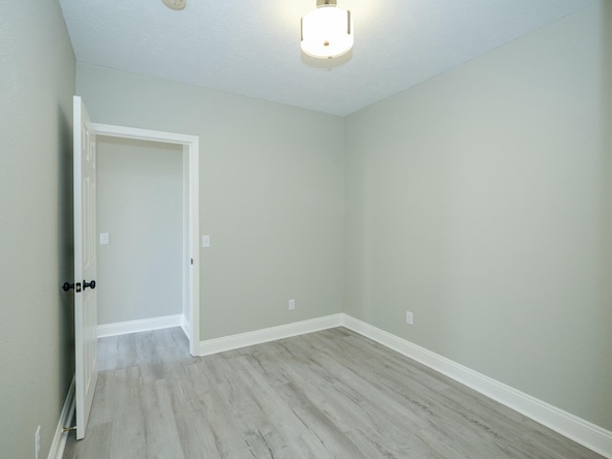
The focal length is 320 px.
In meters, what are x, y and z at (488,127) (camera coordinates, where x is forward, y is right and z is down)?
(2.52, 1.39, -0.78)

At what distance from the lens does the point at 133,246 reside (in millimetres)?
3870

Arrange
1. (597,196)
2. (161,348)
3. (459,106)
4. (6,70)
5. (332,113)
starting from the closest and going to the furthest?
(6,70) < (597,196) < (459,106) < (161,348) < (332,113)

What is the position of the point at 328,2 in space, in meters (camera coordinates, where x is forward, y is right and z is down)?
(1.85, 0.12, -1.27)

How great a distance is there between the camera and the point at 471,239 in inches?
104

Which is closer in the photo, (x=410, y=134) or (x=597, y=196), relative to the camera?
(x=597, y=196)

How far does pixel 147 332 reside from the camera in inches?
152

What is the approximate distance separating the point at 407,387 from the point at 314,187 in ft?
7.58

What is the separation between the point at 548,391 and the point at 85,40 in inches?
159

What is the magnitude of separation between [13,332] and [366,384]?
2.35 meters

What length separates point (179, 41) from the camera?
93.5 inches

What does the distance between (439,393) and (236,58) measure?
310 cm

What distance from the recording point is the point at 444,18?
2113mm

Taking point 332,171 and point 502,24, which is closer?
point 502,24

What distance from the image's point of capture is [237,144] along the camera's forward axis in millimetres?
3387

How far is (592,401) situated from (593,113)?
172 cm

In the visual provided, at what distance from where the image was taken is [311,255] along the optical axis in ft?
12.8

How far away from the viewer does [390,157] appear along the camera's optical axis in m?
3.42

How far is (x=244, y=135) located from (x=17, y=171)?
237 cm

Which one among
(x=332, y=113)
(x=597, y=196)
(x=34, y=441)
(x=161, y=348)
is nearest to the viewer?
(x=34, y=441)

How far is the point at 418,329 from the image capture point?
3103mm

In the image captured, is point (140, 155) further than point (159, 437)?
Yes

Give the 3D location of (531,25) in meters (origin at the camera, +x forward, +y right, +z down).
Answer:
(2.18, 1.48, -1.34)
